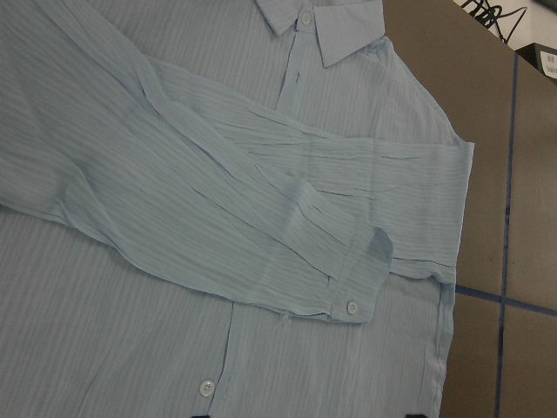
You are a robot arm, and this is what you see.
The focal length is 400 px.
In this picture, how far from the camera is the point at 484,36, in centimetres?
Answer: Approximately 61.4 cm.
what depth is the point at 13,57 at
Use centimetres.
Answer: Approximately 28.3 cm.
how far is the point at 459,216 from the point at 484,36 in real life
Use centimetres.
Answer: Approximately 30.4 cm.
